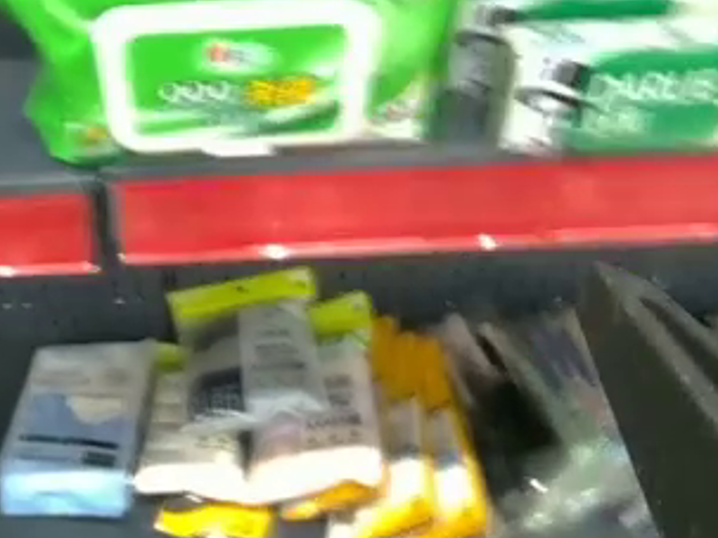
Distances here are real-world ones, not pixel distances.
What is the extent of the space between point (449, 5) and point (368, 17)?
40 millimetres

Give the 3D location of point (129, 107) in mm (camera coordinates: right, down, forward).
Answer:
(-106, -75, 352)

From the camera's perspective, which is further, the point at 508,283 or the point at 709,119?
the point at 508,283

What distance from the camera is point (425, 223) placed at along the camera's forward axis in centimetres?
41.9

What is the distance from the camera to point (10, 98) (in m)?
0.427

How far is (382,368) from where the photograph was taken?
86.1cm

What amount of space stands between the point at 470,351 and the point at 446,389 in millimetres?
66

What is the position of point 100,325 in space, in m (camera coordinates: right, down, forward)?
(-0.287, 0.063, 0.833)

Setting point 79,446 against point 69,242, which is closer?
point 69,242

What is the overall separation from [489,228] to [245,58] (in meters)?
0.159

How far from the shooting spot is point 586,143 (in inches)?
16.66

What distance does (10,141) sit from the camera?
395 millimetres

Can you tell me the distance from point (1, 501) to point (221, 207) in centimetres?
46.5

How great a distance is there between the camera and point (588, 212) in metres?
0.437

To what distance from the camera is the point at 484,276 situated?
92.2 centimetres

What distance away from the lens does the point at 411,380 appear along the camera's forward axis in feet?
2.819

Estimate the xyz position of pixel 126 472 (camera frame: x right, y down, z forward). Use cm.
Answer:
(-21.6, 19.1, 69.3)

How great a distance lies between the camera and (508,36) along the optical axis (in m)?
0.410

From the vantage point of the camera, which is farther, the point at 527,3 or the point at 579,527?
the point at 579,527

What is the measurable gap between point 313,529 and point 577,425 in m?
0.304

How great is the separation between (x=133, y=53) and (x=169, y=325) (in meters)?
0.554
